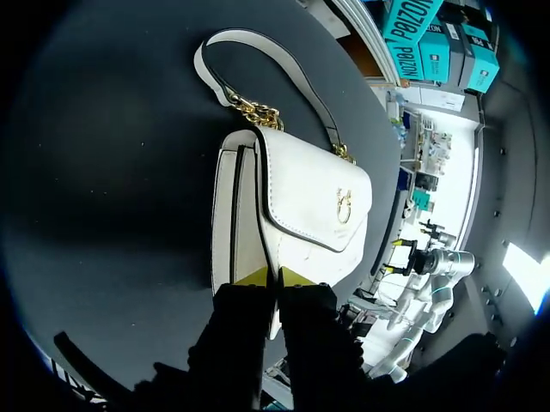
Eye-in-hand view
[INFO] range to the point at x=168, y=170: 10.2 cm
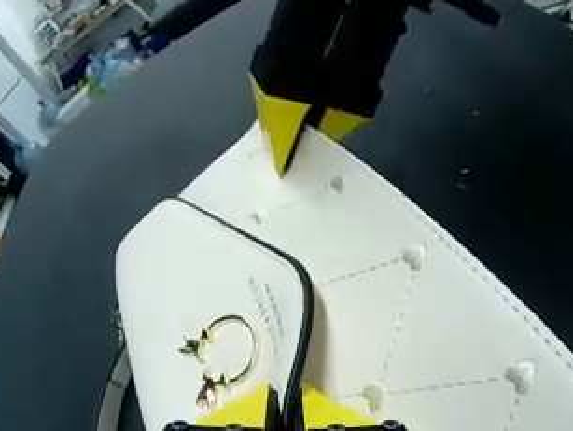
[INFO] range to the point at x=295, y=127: 16.2 cm
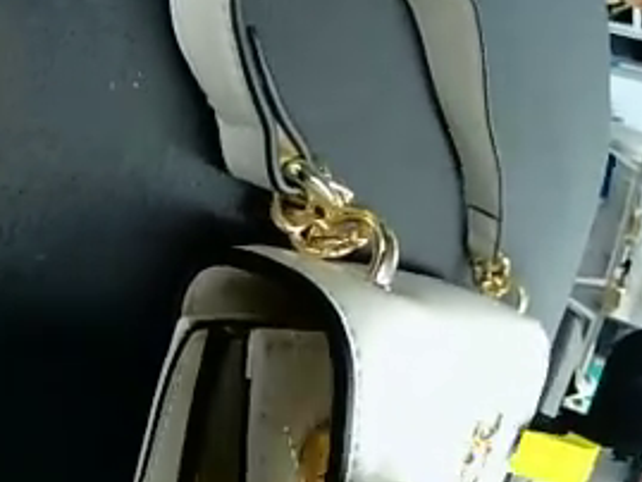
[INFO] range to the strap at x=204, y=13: 7.5 cm
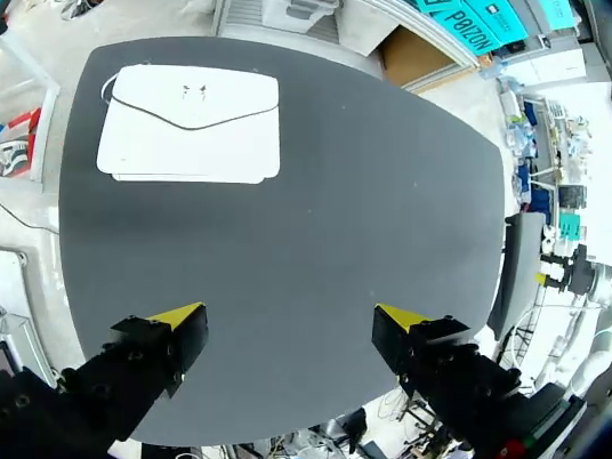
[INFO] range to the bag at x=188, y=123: 20.5 cm
